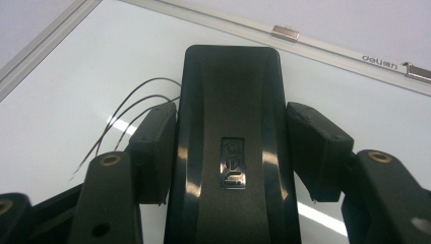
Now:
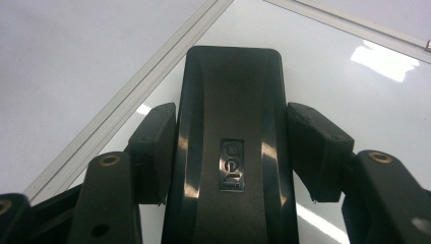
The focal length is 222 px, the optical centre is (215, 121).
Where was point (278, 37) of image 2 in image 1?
[137, 37]
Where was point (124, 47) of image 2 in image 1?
out of view
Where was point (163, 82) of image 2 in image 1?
[10, 97]
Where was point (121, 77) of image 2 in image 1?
out of view
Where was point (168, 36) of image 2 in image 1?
[33, 48]
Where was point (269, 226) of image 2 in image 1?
on the gripper
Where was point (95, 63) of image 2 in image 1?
out of view
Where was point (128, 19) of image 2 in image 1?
out of view
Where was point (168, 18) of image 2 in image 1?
[35, 30]
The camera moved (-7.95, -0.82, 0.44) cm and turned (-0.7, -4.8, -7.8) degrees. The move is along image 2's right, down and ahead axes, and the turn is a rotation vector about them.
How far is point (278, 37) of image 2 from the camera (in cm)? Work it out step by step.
In image 1: (137, 37)
Lens distortion: small
With the camera's turn undone = (137, 37) rotated by (0.7, 4.8, 7.8) degrees = (169, 27)
Shift in x = 169 - 278 = -109 px
Pixels from centre = 169 - 215 = -46 px
Depth = (focal length · move right - pixels from centre · move ahead) / shift = (222 · (-7.95) - (-46) · 0.44) / (-109) = (-1764.9 - (-20.24)) / (-109) = -1744.66 / (-109) = 16.0 cm
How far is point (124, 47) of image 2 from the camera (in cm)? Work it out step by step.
In image 1: out of view, so can't triangulate
Estimated depth ≈ 17.1 cm
